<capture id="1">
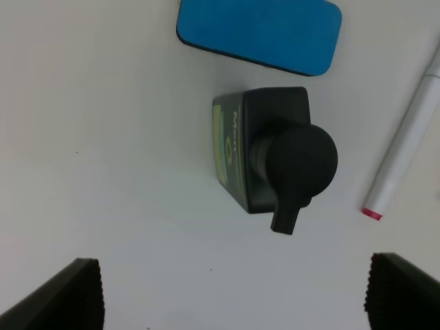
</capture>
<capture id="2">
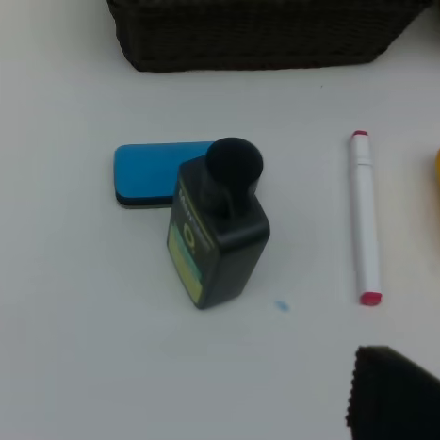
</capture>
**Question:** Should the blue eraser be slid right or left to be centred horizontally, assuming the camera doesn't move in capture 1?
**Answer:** Left

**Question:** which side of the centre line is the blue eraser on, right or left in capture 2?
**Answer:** Left

